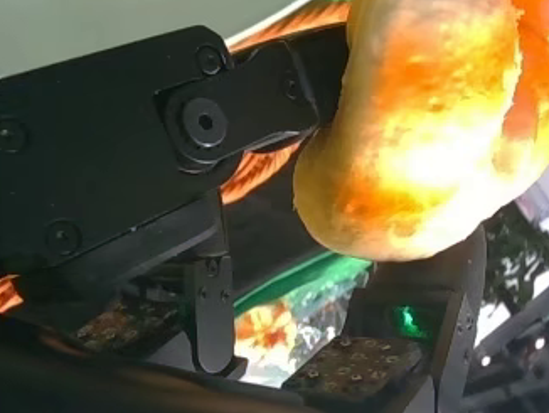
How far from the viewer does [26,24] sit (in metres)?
0.21

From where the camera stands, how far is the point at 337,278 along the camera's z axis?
101.3 centimetres

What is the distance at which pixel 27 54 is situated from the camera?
0.20 metres

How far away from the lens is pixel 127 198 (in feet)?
0.26

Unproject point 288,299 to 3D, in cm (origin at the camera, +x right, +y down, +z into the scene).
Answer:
(2.3, 13.8, 96.4)

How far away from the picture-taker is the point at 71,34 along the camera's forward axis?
0.22 metres

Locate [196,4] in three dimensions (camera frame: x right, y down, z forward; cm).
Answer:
(-2.6, -7.0, 23.9)

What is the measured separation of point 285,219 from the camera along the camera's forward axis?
3.116 feet

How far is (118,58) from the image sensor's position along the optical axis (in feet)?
0.26

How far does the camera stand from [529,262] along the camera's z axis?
12.819 feet

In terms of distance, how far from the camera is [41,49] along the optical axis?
0.21 m
